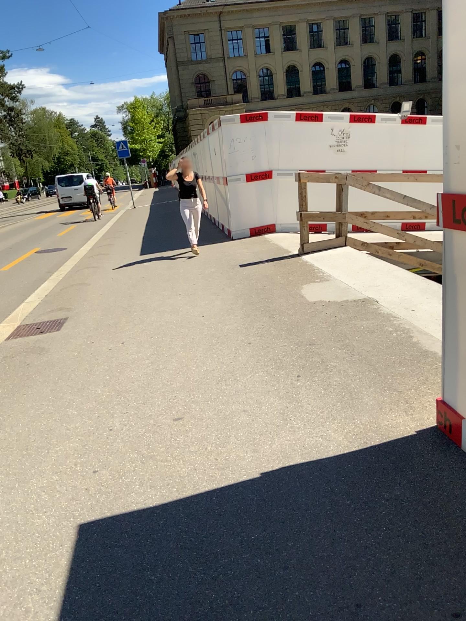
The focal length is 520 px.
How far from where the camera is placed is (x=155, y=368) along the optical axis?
12.1ft

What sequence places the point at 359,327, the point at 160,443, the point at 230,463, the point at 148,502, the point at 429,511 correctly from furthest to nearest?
the point at 359,327 > the point at 160,443 > the point at 230,463 > the point at 148,502 > the point at 429,511

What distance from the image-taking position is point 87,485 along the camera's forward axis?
7.93 ft

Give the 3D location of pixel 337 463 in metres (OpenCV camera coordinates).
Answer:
(0.47, 0.70, 2.33)

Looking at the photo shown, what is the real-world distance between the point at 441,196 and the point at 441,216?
81 mm

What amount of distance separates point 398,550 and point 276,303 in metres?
3.15

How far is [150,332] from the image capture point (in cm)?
445

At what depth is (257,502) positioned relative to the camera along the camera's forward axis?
7.03ft

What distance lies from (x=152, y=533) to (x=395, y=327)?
2488 millimetres

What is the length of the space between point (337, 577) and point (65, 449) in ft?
5.38

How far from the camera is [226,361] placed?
365cm

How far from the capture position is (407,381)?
3020 millimetres

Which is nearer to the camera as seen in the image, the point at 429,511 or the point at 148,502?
the point at 429,511

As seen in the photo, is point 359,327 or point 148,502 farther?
point 359,327

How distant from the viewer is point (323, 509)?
2.05 m

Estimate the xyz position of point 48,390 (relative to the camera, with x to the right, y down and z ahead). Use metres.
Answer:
(-1.27, 0.56, 3.55)

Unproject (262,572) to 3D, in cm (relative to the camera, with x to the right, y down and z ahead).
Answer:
(10, 90, 177)

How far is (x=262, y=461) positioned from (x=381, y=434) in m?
0.60

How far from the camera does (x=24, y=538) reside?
83.3 inches

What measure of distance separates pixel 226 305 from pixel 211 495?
9.30 ft

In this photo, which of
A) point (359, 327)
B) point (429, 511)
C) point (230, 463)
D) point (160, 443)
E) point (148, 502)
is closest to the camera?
point (429, 511)

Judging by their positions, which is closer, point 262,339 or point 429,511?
point 429,511

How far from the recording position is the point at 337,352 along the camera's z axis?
3.55 metres
